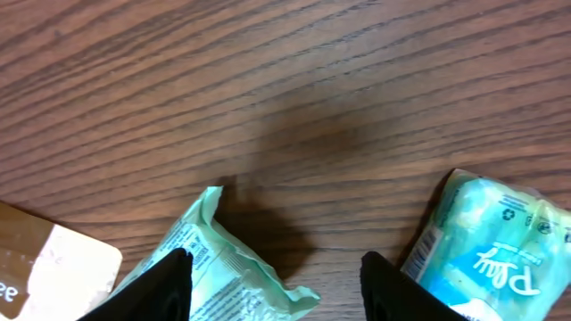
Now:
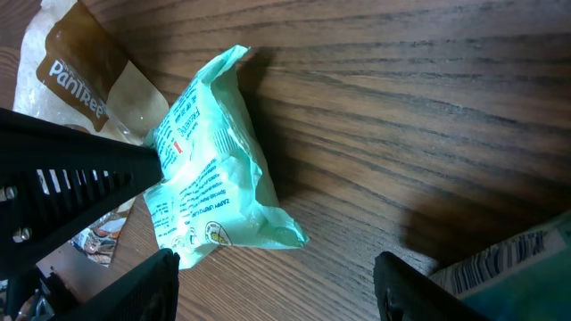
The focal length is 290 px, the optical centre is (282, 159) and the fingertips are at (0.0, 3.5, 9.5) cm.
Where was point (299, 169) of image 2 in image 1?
[281, 255]
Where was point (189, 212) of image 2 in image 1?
out of view
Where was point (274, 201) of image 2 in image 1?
[283, 286]
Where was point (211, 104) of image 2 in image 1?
[215, 238]
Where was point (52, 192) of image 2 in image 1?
out of view
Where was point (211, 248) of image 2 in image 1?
out of view
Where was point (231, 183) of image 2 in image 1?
[255, 288]
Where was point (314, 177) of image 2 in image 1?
[292, 256]
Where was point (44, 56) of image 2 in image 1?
out of view
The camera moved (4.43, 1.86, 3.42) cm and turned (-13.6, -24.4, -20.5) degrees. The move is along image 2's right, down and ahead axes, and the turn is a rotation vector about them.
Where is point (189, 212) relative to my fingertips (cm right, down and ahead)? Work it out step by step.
In image 1: out of view, so can't triangulate
Depth ≈ 13.5 cm
Right of the camera = (x - centre x) · depth / focal length = (189 - 282) · 13.5 / 290 = -4.3 cm
Down from the camera = (y - centre y) · depth / focal length = (212 - 159) · 13.5 / 290 = 2.5 cm
From the fingertips = (right, down, depth) - fingertips = (-4.3, 2.5, 13.5) - (0.0, 3.5, 9.5) = (-4.3, -1.0, 4.0) cm
Is that point where the fingertips would close? no
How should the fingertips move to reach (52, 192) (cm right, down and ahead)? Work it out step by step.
In image 1: out of view, so can't triangulate
Depth ≈ 12.8 cm
Right of the camera ≈ -10.3 cm
Down from the camera ≈ 1.5 cm
From the fingertips = (right, down, depth) - fingertips = (-10.3, 1.5, 12.8) - (0.0, 3.5, 9.5) = (-10.3, -2.0, 3.3) cm
Is that point where the fingertips would close? no
